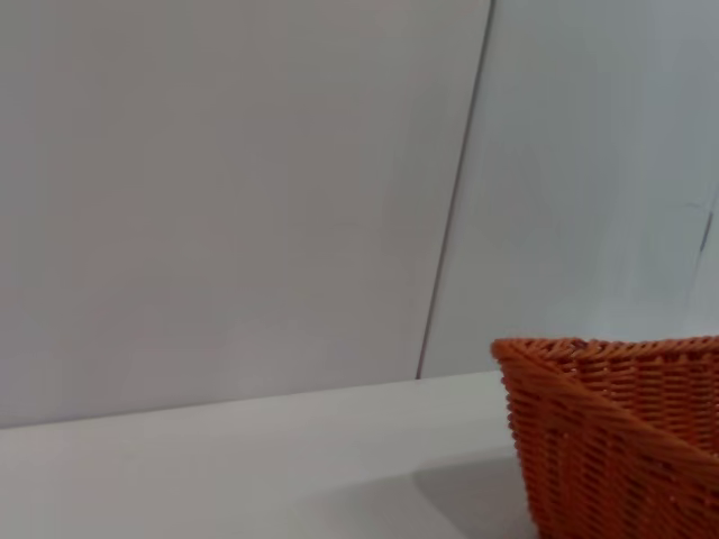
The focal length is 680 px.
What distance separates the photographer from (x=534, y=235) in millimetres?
659

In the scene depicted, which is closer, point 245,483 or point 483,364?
point 245,483

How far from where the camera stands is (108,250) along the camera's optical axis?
1.540 feet

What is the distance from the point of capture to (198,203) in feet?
1.602

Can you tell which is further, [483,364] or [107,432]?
[483,364]

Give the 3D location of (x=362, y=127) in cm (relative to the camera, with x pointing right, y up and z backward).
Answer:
(0.8, 11.2, -52.7)

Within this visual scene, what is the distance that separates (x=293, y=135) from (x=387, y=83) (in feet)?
0.268

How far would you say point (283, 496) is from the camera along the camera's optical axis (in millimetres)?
438

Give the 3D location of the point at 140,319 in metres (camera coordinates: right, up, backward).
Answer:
(-0.153, -0.034, -0.498)

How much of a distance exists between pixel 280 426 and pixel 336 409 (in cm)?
6.1

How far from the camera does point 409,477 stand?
483mm

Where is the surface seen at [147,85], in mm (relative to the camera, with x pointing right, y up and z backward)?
(-129, 118, -435)

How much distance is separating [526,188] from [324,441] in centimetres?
29.9

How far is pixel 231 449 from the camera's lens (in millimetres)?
483

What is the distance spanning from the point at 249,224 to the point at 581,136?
0.331 meters

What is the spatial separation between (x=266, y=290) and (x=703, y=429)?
1.072ft

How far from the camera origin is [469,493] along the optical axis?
475 mm

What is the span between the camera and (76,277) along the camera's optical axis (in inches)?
18.30

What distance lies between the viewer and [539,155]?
0.628m

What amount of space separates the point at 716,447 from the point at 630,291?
0.306m
